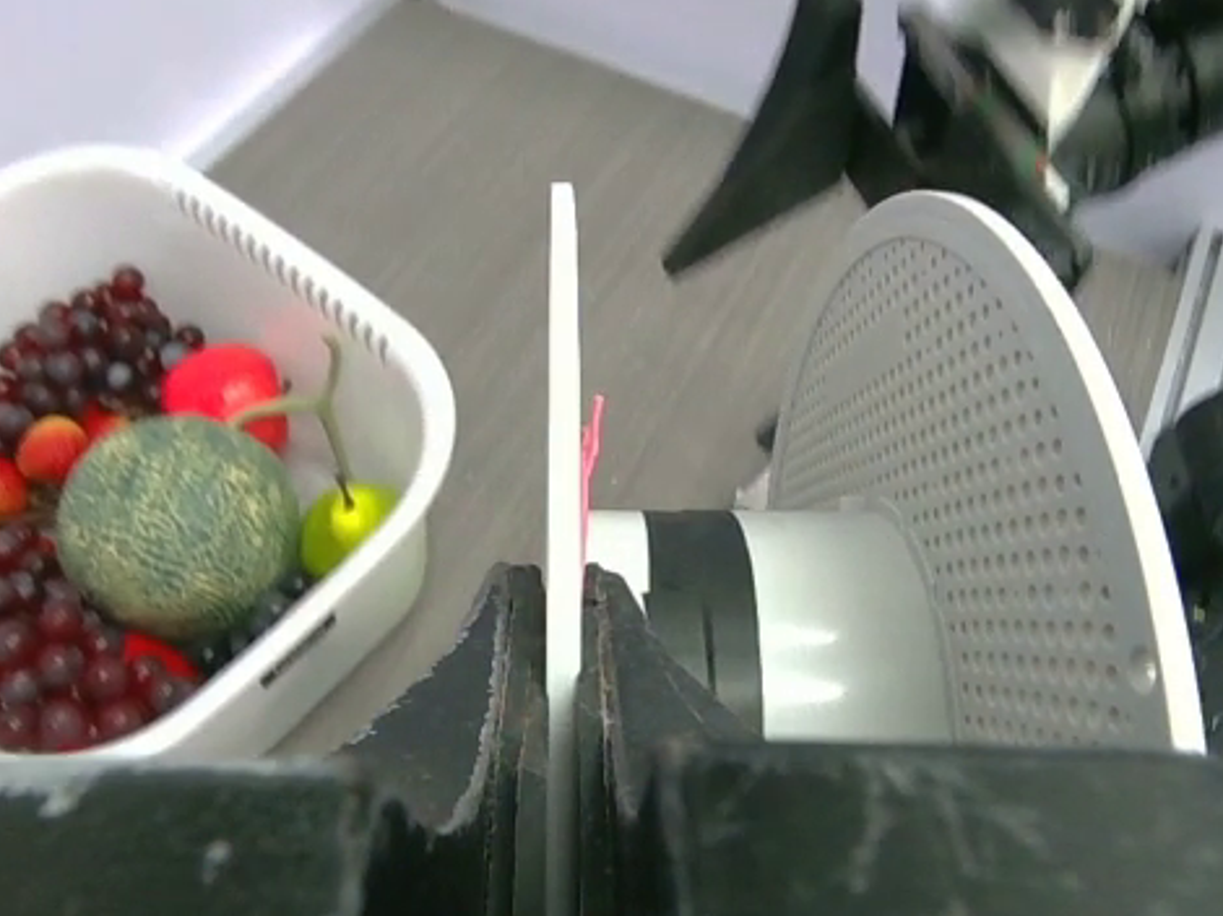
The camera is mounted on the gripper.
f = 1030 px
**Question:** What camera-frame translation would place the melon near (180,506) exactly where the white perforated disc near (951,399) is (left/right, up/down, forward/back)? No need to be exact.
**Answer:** 25 cm to the right, 3 cm up, 34 cm back

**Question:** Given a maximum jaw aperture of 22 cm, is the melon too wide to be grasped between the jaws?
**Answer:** no

